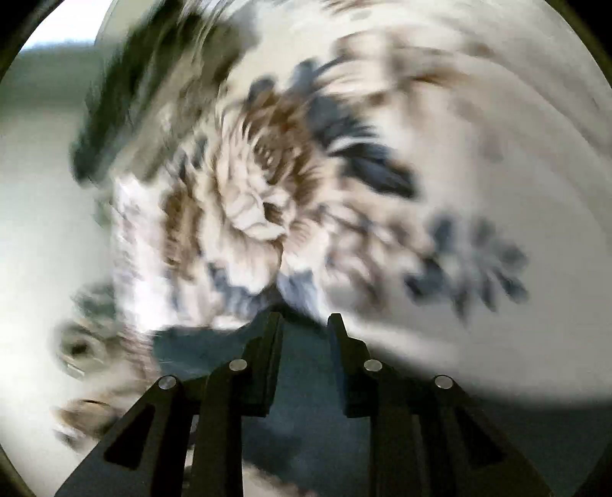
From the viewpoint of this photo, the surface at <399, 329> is 0.14 m away.
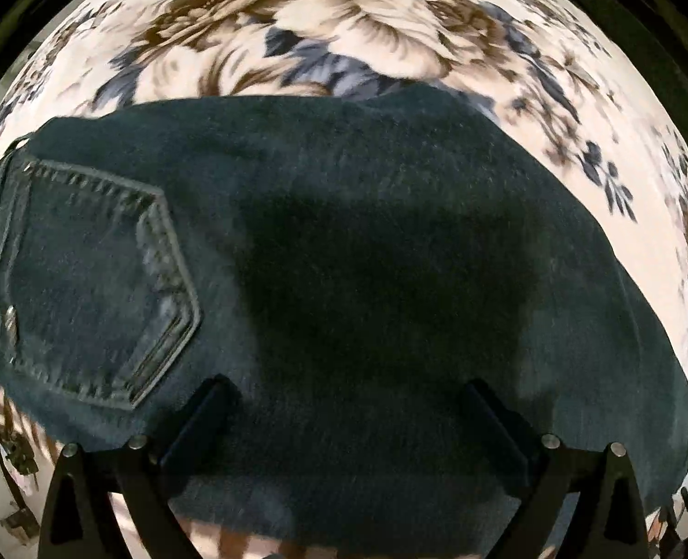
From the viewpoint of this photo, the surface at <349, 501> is 0.10 m away.
